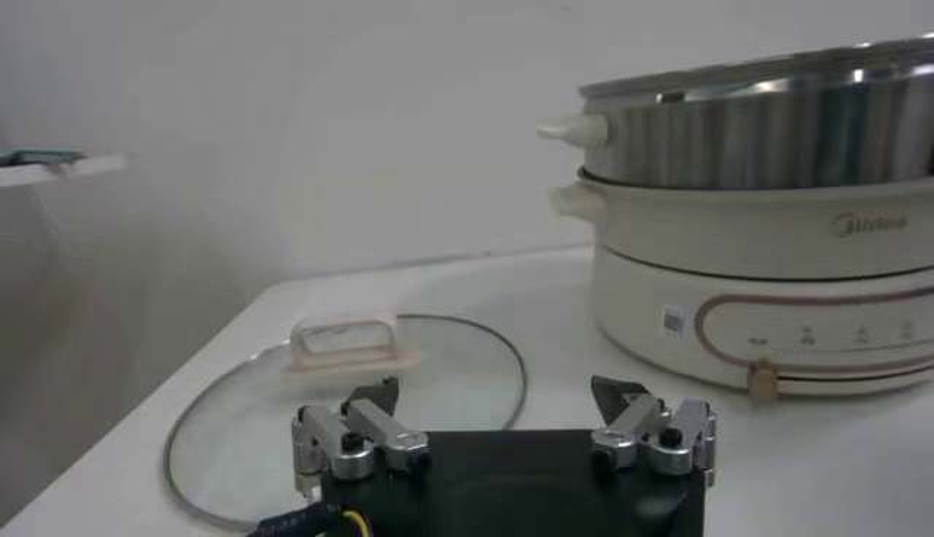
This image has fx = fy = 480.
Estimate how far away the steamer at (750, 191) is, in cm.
29.6
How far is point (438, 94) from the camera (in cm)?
65.9
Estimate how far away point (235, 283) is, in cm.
74.8
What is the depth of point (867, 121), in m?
0.253
